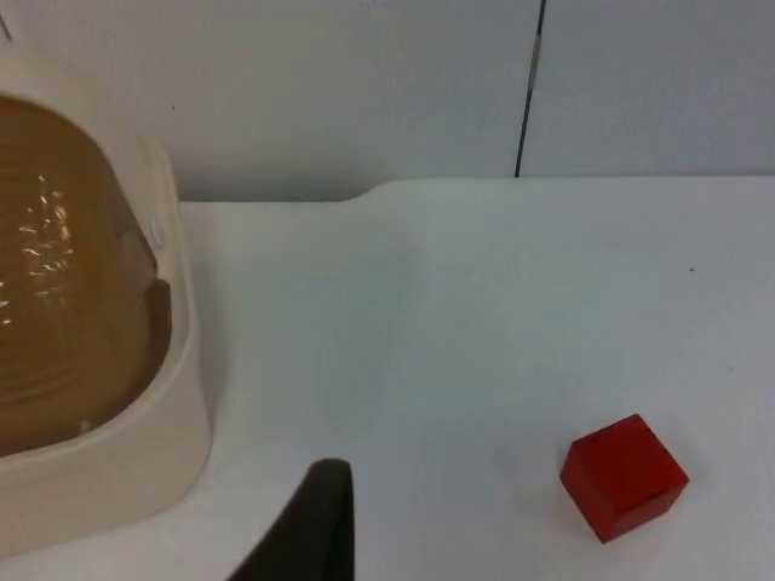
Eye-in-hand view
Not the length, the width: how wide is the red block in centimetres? 6.6 cm
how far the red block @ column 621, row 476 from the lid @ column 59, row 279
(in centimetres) 32.6 cm
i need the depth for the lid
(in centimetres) 35.6 cm
